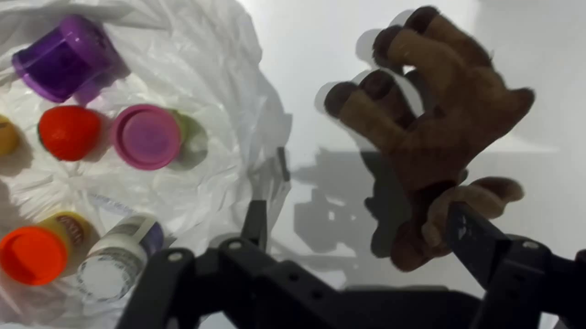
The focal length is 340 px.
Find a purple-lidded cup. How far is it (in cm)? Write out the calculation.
Pixel: (72, 55)
Edges: (28, 85), (103, 32)
Apparent size = √((103 − 28)² + (85 − 32)²) = 92 px
True size ≈ 6.8 cm
Depth = focal length × true size ÷ apparent size = 340 × 6.8 ÷ 92 = 25.1 cm
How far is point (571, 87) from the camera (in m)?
0.317
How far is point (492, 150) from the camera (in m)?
0.331
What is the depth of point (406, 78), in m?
0.308
